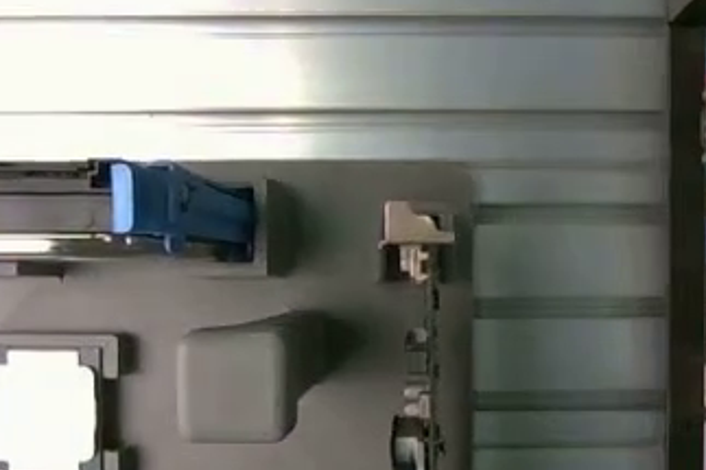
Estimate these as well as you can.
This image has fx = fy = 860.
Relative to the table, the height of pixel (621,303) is 0.0 cm.
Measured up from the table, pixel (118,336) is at 1.5 cm.
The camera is 36.4 cm above the table.
